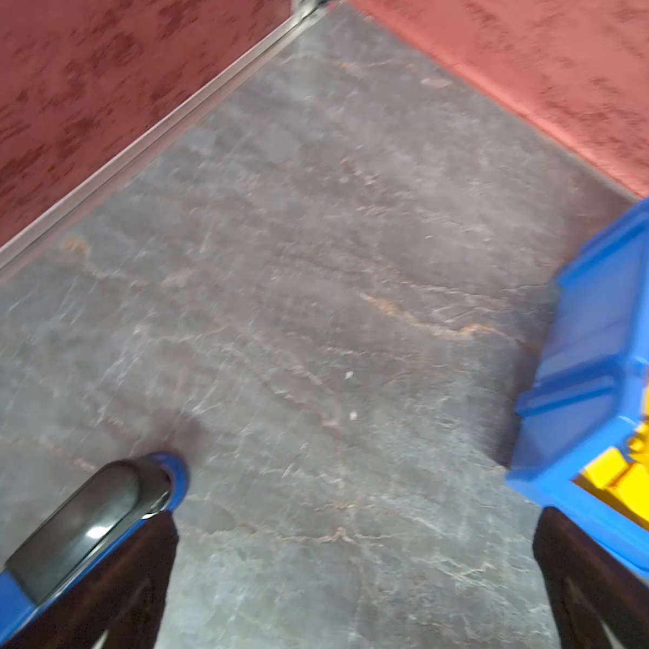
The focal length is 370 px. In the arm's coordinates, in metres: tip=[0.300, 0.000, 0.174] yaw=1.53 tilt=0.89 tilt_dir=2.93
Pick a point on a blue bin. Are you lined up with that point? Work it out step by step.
Blue bin: pixel (627, 282)
Going straight down, the gripper lands at: (298, 506)
Error right in the image ≈ 0.213 m
Error up in the image ≈ 0.133 m
Image right, in the arm's axes = (cos(yaw), sin(yaw)) = (cos(1.53), sin(1.53)) = (0.041, 0.999)
Image up, in the arm's axes = (-sin(yaw), cos(yaw)) = (-0.999, 0.041)
Move = error right × image right + error up × image up = 0.213 × (0.041, 0.999) + 0.133 × (-0.999, 0.041) = (-0.124, 0.218) m
New position = tip + move = (0.300, 0.000) + (-0.124, 0.218) = (0.176, 0.218) m
Distance to move = √((-0.124)² + 0.218²) = 0.251 m
Lined up (within 0.02 m)? 0.251 ≥ 0.02, so no
